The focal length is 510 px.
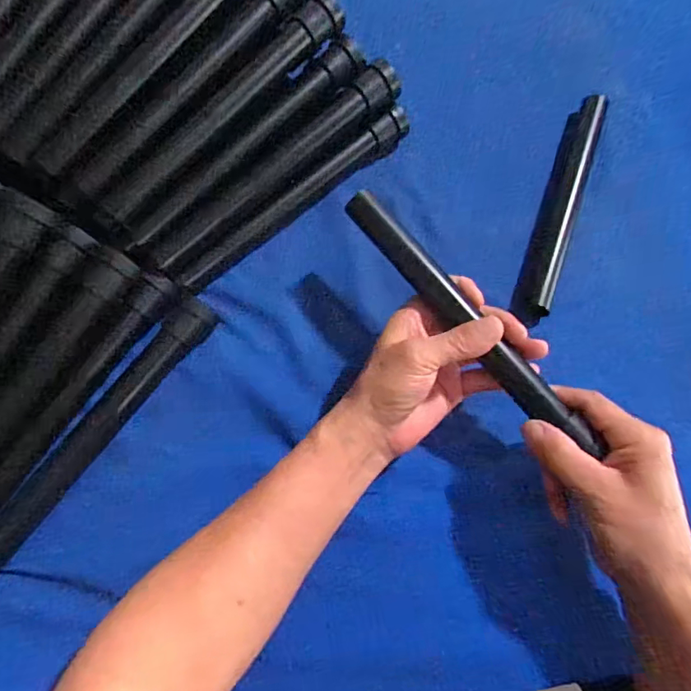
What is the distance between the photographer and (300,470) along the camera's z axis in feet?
1.131

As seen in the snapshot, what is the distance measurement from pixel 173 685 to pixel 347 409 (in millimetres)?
191

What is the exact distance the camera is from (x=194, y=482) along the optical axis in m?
0.382

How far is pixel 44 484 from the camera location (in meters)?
0.367

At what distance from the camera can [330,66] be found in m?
0.415

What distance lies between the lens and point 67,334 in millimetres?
374

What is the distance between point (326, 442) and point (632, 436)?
7.65 inches

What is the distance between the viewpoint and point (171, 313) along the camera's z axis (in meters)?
0.394

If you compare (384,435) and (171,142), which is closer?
(384,435)

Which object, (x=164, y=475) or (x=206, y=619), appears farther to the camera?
(x=164, y=475)

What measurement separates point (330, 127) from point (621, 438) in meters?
0.316

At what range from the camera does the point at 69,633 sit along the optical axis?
34.6cm

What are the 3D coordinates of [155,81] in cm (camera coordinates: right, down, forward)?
(-14.8, -20.6, 39.4)

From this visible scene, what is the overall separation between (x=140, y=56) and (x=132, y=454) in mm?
307

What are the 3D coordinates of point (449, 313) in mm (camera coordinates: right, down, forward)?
(74, -23, 361)

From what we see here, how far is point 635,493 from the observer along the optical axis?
301 mm

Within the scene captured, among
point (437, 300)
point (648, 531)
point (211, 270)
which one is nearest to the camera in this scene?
point (648, 531)

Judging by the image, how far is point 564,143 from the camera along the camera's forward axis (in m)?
0.461

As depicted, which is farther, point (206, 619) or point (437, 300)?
point (437, 300)

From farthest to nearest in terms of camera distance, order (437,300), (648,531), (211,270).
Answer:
1. (211,270)
2. (437,300)
3. (648,531)

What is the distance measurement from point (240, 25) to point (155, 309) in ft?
0.767

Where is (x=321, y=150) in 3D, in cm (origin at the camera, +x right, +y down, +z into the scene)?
(-2.0, -16.1, 41.9)

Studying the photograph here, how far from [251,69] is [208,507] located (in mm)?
342
